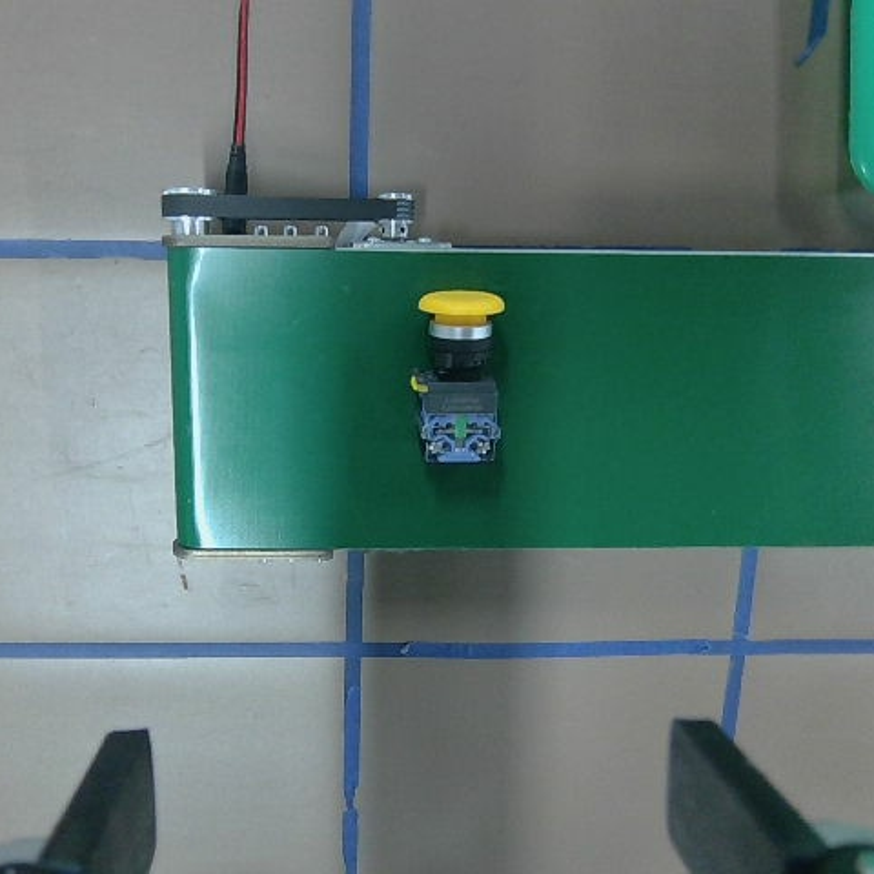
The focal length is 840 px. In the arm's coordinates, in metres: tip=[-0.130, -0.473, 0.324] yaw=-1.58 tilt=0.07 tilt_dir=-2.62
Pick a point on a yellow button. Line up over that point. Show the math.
Yellow button: pixel (459, 372)
Where the gripper would land: (347, 465)
Gap right in the picture ≈ 0.054 m
Gap up in the picture ≈ 0.046 m
Picture right, in the arm's axes = (cos(yaw), sin(yaw)) = (cos(-1.58), sin(-1.58)) = (-0.009, -1.000)
Picture up, in the arm's axes = (-sin(yaw), cos(yaw)) = (1.000, -0.009)
Move = gap right * picture right + gap up * picture up = 0.054 * (-0.009, -1.000) + 0.046 * (1.000, -0.009) = (0.046, -0.054) m
Goal = tip + move = (-0.130, -0.473) + (0.046, -0.054) = (-0.084, -0.527) m
Length of the move = sqrt(0.046^2 + (-0.054)^2) = 0.071 m
Already lined up (within 0.02 m)? 0.071 >= 0.02, so no
